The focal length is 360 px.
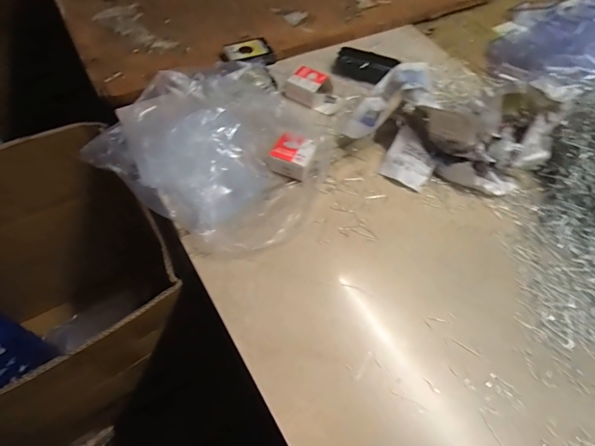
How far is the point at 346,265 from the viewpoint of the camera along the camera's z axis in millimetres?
428

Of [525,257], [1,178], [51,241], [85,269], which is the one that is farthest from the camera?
[85,269]

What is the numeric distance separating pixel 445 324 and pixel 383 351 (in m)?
0.079

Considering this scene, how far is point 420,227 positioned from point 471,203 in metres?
0.089

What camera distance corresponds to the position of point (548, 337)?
0.395 meters

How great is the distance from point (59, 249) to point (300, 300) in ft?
1.872

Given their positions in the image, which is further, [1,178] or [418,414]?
[1,178]

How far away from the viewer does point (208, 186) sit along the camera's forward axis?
433 millimetres

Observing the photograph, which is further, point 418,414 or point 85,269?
point 85,269

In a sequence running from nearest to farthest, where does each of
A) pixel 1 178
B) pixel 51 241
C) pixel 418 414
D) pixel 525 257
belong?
1. pixel 418 414
2. pixel 525 257
3. pixel 1 178
4. pixel 51 241

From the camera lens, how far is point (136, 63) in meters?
0.583

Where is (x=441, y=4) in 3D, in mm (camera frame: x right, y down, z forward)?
(306, -465, 763)

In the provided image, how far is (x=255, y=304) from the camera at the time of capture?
1.313ft

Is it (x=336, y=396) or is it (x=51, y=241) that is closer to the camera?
(x=336, y=396)

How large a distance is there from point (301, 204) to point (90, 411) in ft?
1.603

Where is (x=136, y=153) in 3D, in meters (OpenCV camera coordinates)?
(-0.210, -0.091, 0.471)

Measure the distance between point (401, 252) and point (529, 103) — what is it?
0.242 meters

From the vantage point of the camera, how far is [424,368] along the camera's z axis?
37.1 centimetres

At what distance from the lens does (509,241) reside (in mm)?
464

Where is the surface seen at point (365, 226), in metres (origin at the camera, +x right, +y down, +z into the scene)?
(0.088, 0.004, 0.466)

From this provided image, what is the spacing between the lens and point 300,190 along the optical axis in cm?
48.3

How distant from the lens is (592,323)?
404 mm

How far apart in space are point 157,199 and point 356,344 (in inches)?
11.50
